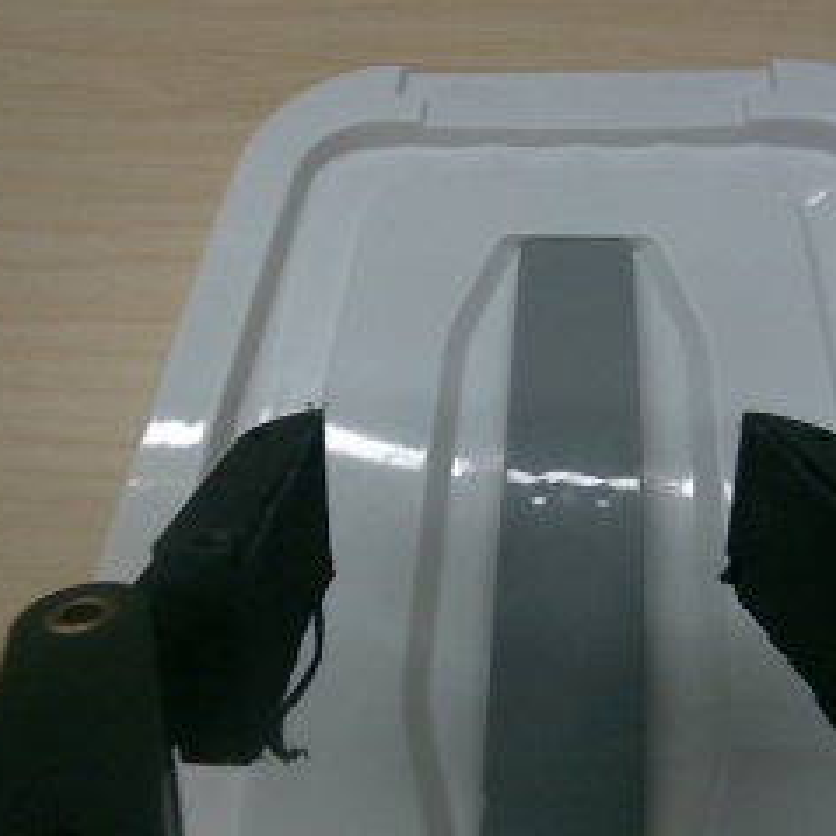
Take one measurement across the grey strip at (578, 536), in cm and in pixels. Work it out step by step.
Actual size: about 2.6 cm
Edges: (501, 536), (641, 536)
Size in the image = 641 - 501 = 140 px
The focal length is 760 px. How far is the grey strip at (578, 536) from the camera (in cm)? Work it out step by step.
Depth = focal length * actual size / size in the image = 760 * 2.6 / 140 = 14.1 cm
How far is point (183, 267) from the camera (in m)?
0.188
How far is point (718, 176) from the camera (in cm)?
18.2
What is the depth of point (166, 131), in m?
0.214
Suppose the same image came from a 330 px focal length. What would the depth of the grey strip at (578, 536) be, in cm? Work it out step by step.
Depth = focal length * actual size / size in the image = 330 * 2.6 / 140 = 6.1 cm
